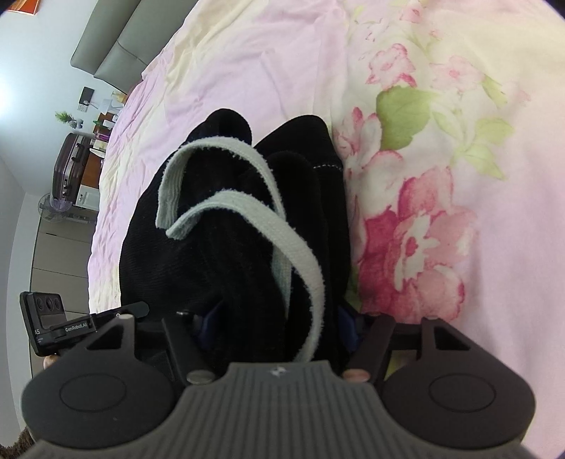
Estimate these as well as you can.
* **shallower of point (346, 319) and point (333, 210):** point (346, 319)
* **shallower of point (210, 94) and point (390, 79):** point (390, 79)
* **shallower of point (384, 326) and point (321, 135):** point (384, 326)
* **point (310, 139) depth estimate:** 14.7 centimeters
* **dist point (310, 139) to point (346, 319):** 10.3 centimeters
